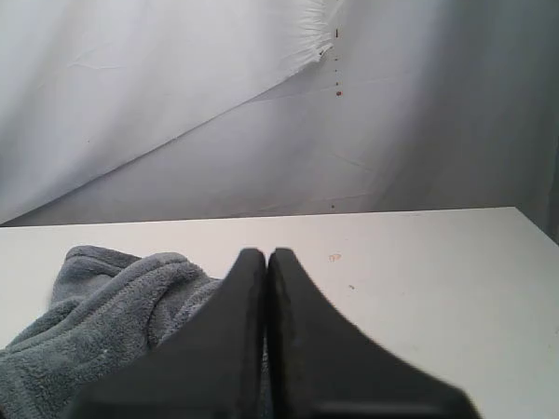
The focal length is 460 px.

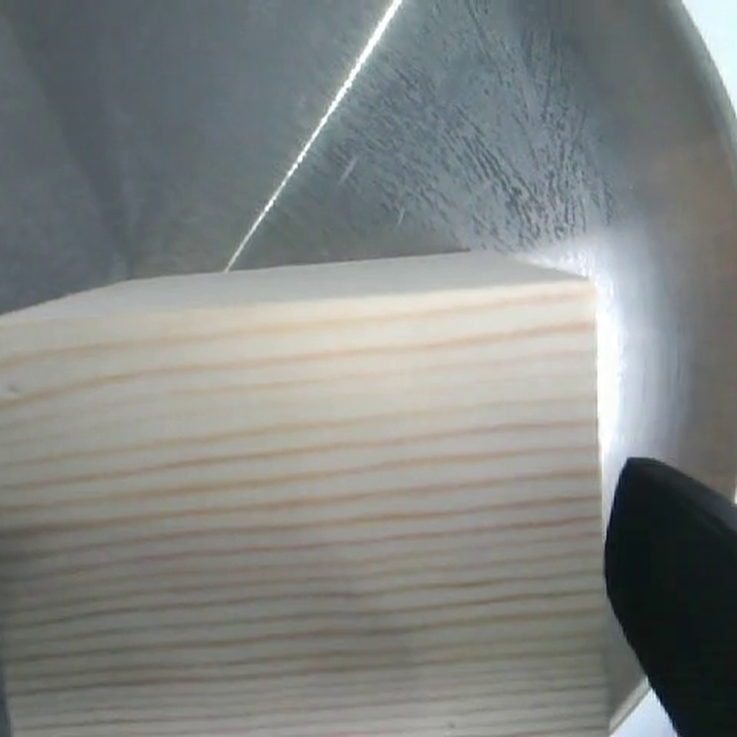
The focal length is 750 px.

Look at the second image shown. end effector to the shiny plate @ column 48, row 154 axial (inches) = 3
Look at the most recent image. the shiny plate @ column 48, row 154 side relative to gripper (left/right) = left
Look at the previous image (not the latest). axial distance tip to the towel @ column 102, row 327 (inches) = 8
